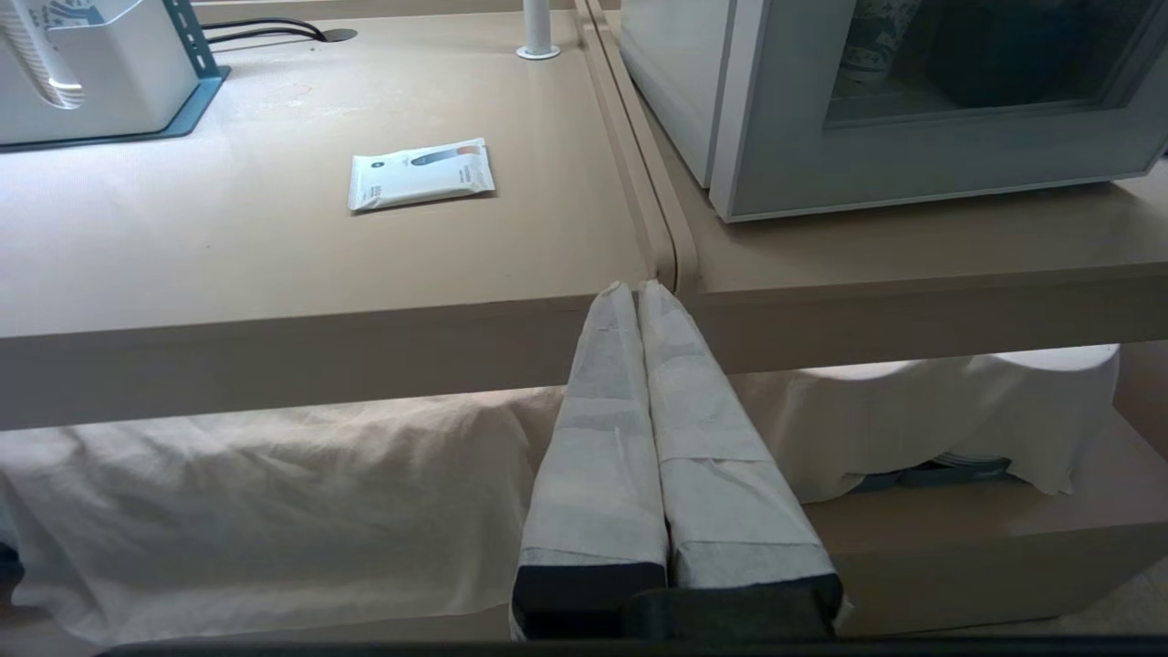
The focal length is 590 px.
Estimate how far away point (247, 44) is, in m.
0.82
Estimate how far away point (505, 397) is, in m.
0.71
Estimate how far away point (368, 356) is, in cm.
43.8
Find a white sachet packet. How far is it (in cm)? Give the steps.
Pixel: (440, 172)
Edge pixels: (350, 184), (488, 164)
Size in pixels = √((488 - 350)² + (184 - 164)²) = 139 px
True size ≈ 12.4 cm
Depth = focal length × true size / size in pixels = 590 × 12.4 / 139 = 52.6 cm
